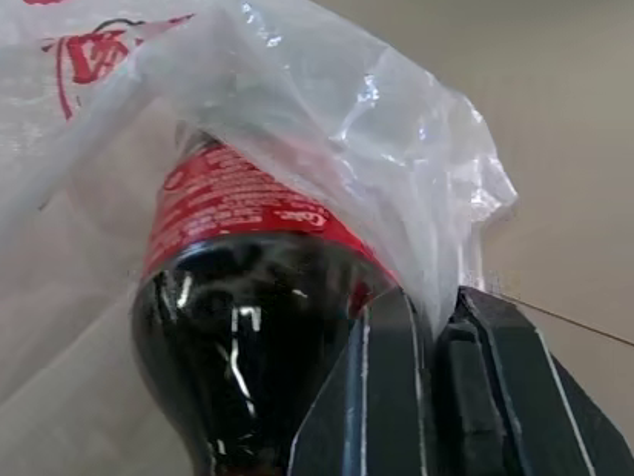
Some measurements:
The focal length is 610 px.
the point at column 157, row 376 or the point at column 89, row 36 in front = point at column 157, row 376
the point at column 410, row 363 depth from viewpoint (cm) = 7
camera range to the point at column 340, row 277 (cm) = 11
